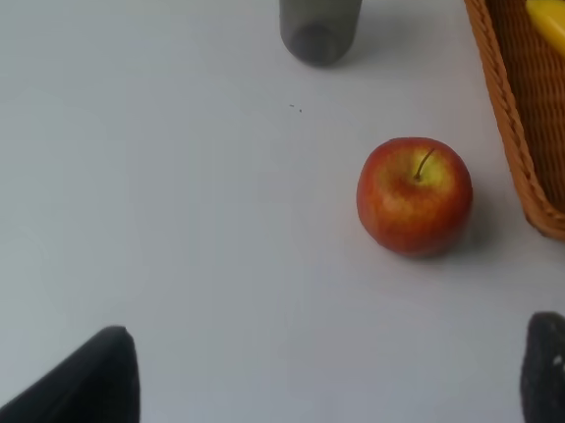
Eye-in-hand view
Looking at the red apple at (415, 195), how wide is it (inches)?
3.0 inches
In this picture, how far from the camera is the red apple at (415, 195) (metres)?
0.382 metres
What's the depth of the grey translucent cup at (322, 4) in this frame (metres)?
0.433 metres
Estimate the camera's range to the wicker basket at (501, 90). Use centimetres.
43.1 centimetres
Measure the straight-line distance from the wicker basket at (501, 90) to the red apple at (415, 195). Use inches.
4.5 inches
